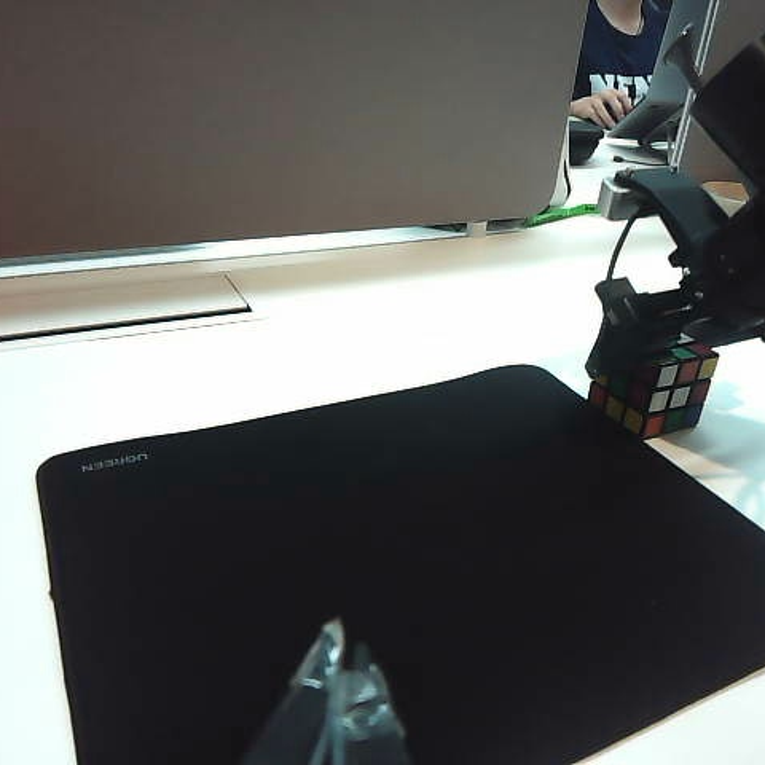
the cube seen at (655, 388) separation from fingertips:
419 millimetres.
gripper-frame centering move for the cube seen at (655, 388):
Right 167 millimetres, down 154 millimetres.
